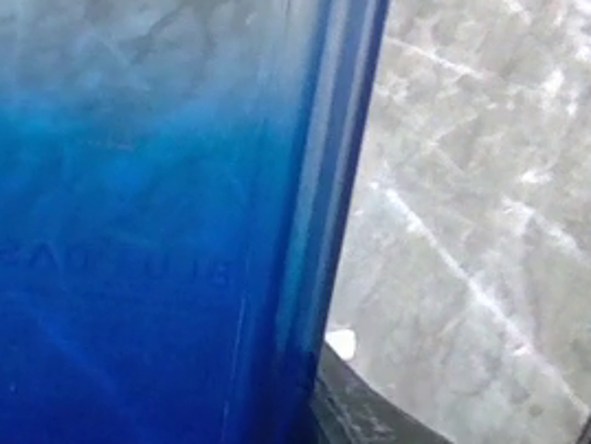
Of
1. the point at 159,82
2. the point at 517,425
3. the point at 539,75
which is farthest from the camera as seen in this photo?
the point at 539,75

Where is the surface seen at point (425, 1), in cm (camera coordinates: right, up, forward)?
(4.7, 8.4, 37.9)

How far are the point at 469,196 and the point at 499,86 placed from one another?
48 mm

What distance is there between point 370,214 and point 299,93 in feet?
0.813

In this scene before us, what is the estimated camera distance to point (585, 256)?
33.5 cm

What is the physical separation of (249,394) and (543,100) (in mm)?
285

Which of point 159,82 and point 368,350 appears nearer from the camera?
point 159,82

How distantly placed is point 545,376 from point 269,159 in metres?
0.245

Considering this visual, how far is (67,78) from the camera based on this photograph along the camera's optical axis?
0.081 metres

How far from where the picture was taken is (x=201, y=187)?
3.44 inches

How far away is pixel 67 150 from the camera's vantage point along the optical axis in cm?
8.3

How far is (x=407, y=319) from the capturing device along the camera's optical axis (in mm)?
318

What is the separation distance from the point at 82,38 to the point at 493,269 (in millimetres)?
264

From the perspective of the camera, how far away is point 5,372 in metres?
0.090

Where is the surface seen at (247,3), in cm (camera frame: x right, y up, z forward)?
(-0.4, 1.9, 8.2)

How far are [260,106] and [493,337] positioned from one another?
0.245m

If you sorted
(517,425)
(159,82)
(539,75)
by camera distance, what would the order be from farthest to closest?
(539,75), (517,425), (159,82)

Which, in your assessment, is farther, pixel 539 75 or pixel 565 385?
pixel 539 75

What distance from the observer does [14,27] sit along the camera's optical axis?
0.078 metres

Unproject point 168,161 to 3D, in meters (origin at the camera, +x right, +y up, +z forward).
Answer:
(-0.012, 0.005, 0.086)

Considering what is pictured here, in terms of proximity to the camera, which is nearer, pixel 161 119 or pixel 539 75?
pixel 161 119

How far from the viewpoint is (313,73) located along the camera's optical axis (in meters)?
0.087

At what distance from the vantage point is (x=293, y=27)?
8.4cm
